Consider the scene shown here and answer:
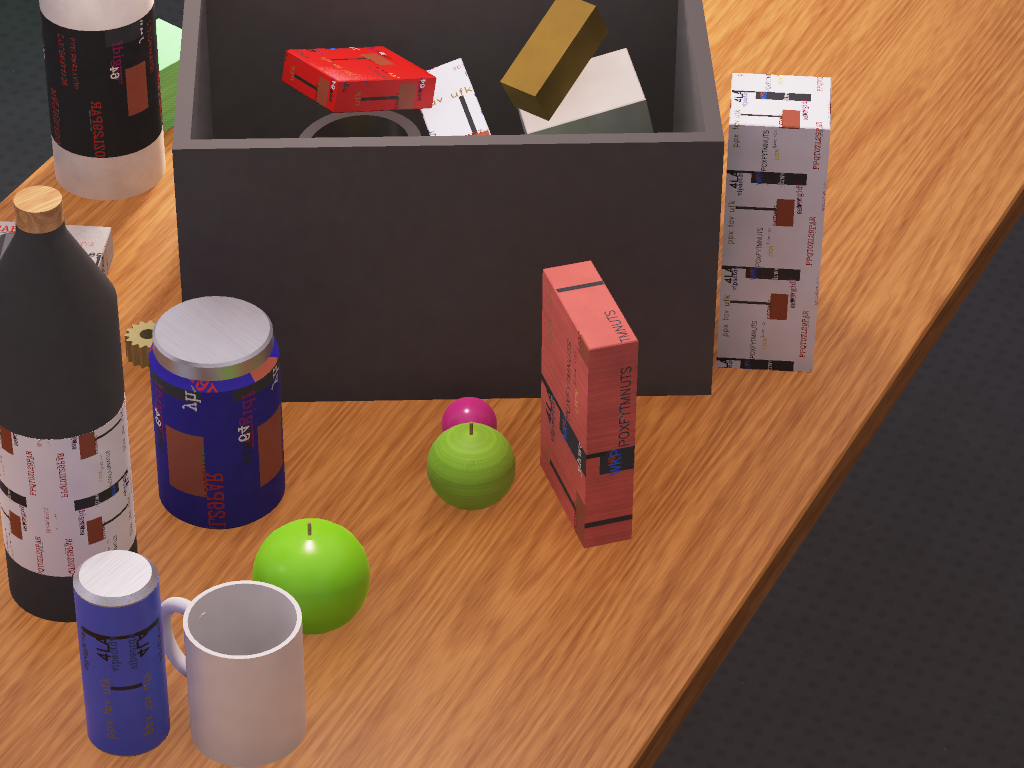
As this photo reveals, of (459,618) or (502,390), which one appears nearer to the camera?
(459,618)

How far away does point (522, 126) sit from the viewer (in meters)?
2.583

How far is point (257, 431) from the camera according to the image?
2.264 m

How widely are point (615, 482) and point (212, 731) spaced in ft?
1.115

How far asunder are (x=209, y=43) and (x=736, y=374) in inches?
18.62

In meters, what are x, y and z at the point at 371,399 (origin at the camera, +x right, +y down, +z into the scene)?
(-0.102, 0.011, 2.426)

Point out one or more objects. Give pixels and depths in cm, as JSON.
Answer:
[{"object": "can", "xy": [122, 652], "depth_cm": 206.9}, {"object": "mug", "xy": [241, 671], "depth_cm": 207.1}]

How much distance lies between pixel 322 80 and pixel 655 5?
0.902ft

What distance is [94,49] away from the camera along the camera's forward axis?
254.8cm

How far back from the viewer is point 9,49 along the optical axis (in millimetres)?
4102

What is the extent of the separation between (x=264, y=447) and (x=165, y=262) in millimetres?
332

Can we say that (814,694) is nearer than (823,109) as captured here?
No

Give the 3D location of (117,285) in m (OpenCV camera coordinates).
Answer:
(-0.300, -0.075, 2.540)

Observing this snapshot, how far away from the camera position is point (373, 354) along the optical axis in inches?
94.55

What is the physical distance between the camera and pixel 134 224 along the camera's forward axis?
2.605 meters

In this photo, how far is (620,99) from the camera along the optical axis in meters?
2.452

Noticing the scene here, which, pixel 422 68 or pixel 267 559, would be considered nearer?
pixel 267 559

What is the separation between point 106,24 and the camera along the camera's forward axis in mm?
2537
